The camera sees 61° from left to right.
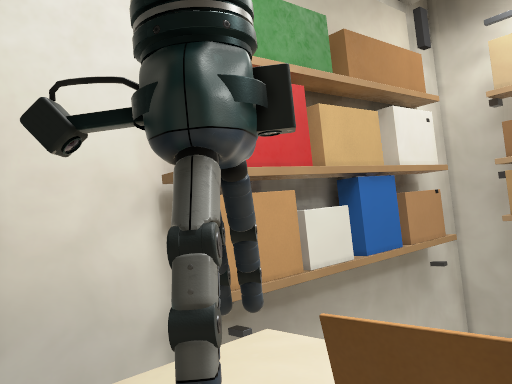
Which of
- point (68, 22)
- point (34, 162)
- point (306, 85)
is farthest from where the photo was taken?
point (306, 85)

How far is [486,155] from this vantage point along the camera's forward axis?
11.294 ft

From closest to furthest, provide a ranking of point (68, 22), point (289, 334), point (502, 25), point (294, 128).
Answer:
point (294, 128)
point (289, 334)
point (68, 22)
point (502, 25)

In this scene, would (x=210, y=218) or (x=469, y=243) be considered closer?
(x=210, y=218)

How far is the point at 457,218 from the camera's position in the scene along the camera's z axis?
363.5cm

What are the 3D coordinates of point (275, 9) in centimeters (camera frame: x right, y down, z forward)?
(9.4, -88.2, 210.5)

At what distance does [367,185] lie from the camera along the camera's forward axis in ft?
8.089

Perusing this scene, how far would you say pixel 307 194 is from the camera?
246.6 cm

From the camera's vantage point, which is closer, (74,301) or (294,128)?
(294,128)

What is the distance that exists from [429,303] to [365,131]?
60.53 inches

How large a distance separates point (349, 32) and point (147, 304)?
1.842m

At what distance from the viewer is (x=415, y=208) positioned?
2795 millimetres

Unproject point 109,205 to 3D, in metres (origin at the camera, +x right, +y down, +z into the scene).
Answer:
(-0.570, 0.053, 1.694)

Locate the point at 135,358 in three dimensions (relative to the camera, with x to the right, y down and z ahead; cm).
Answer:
(-47.0, 65.0, 169.9)

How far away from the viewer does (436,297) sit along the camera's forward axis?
3.321 meters

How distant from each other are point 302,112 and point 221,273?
196.6 centimetres

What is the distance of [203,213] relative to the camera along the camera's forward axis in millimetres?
160

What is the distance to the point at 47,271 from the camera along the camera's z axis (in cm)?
152.1

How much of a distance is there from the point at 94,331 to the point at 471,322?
10.314 feet

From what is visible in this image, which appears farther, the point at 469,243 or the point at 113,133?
the point at 469,243

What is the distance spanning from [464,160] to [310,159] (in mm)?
2015

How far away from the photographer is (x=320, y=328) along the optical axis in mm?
2422

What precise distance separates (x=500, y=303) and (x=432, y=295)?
611mm
